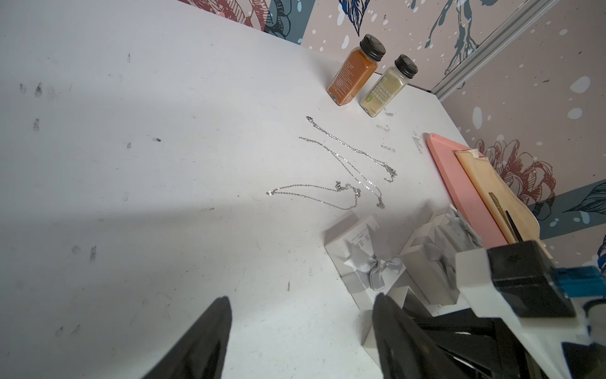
The distance from the fingertips to the bow-topped jewelry box near <369, 269> is 158 mm.
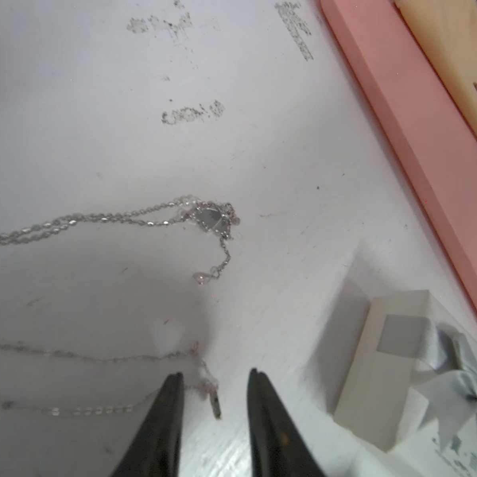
The distance from the fingertips to the bow box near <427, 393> is 95 mm.
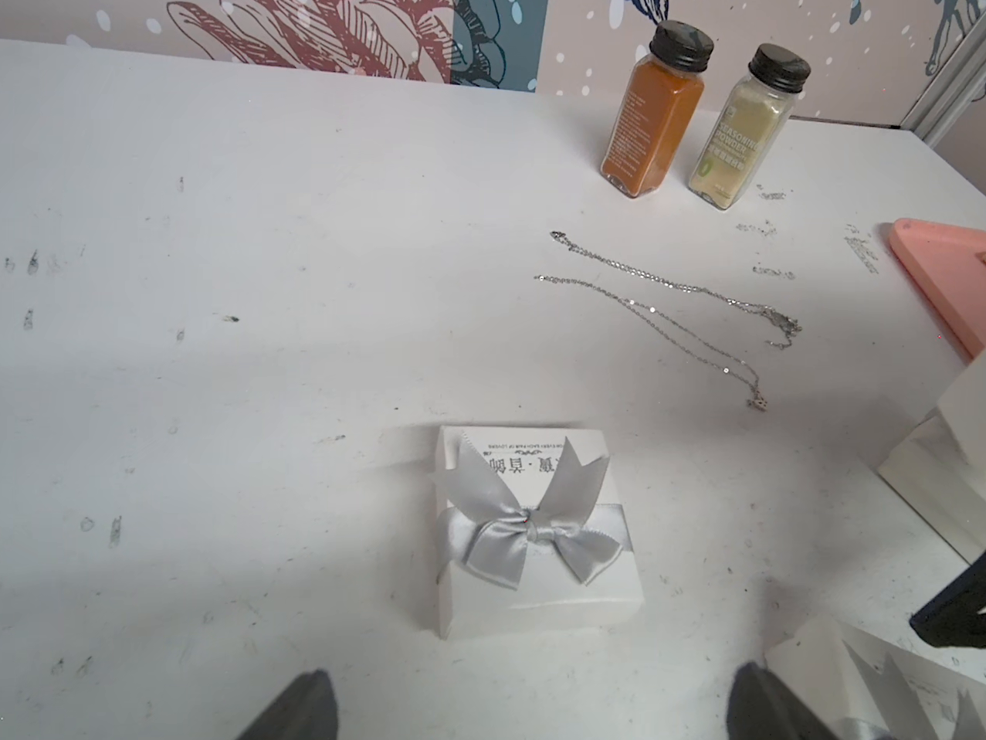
The distance from the fingertips to the bow box near <530, 517> is 104 mm.
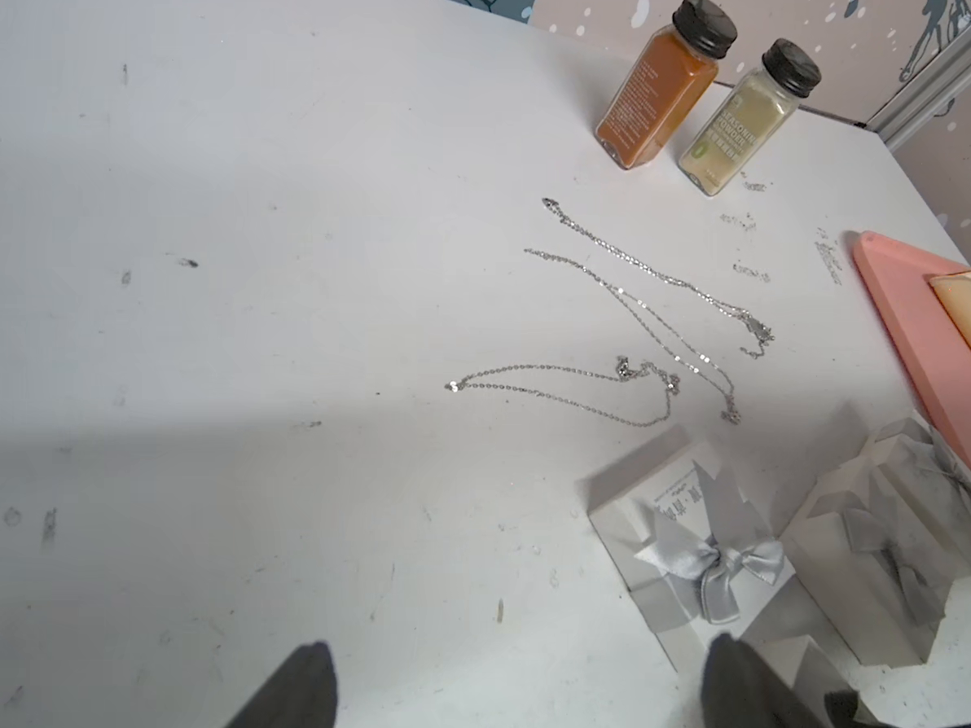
The distance from the fingertips to the bow-topped jewelry box near <692, 544> is 170 mm.
